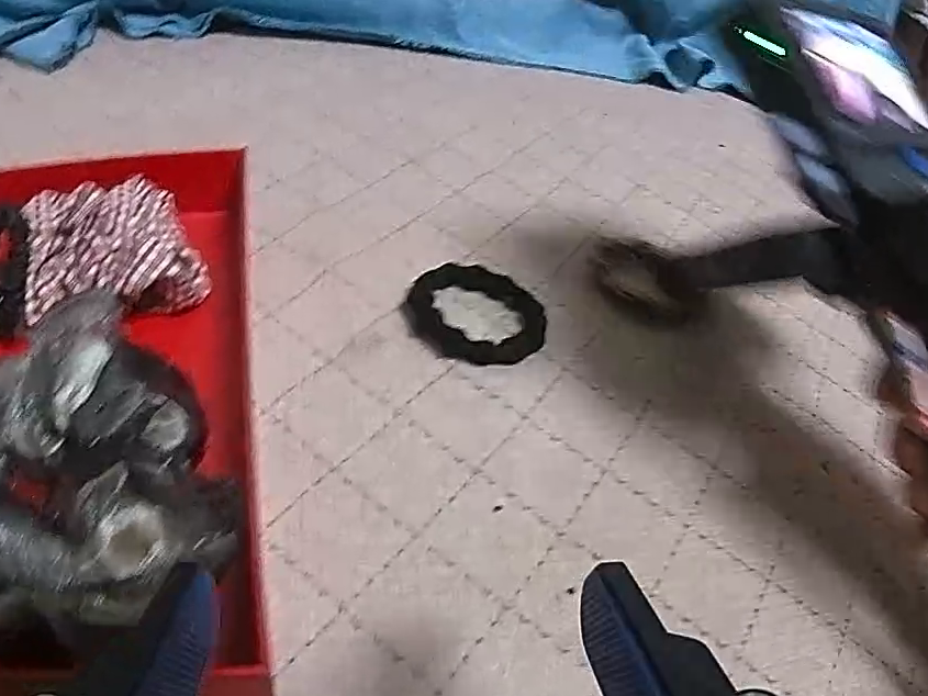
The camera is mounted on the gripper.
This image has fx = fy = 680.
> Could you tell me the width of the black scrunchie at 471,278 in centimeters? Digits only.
5.8
